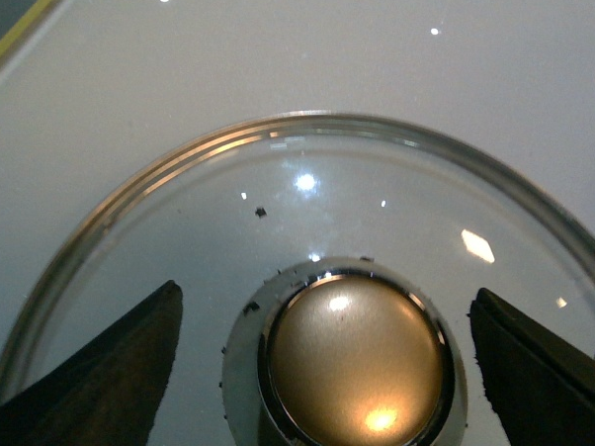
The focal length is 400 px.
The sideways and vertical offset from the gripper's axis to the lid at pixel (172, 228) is 60 millimetres left and 24 millimetres down.
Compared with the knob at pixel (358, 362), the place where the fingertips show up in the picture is higher.
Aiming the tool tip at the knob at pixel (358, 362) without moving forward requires 6 millimetres right and 0 millimetres down.
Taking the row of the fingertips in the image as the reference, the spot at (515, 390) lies below it.
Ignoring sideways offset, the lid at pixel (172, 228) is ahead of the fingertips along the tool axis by 71 millimetres.
